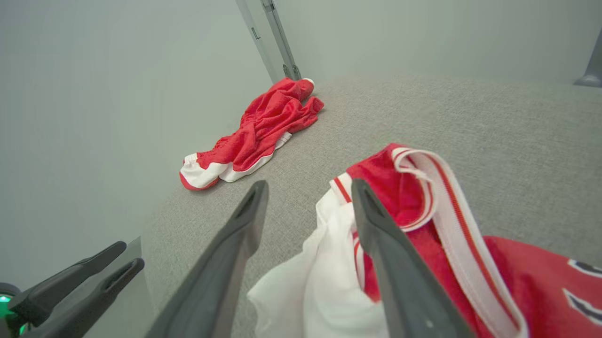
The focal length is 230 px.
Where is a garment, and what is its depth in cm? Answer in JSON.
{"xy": [276, 116], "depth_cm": 33.4}
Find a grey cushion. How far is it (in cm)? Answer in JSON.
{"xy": [513, 132], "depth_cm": 20.5}
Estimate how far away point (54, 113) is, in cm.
55.8
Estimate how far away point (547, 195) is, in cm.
15.4
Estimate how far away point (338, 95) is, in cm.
39.8
